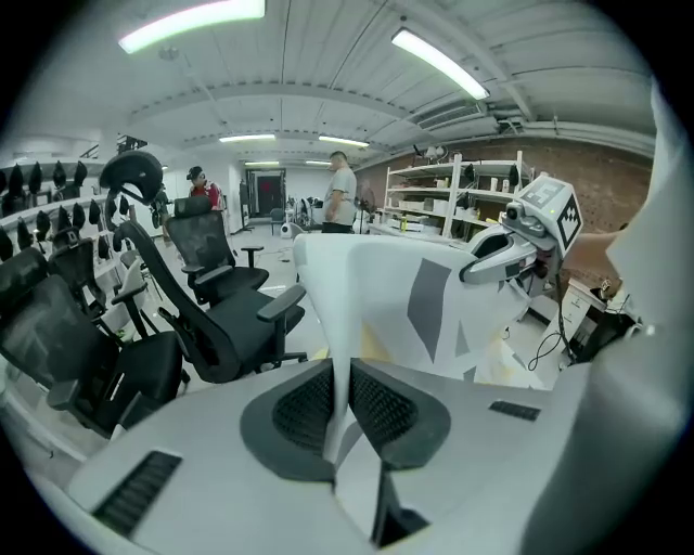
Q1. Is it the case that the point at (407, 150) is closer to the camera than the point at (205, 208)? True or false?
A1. false

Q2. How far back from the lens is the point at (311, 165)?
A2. Roughly 5.42 m from the viewpoint.

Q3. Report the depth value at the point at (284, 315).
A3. Around 0.63 m.

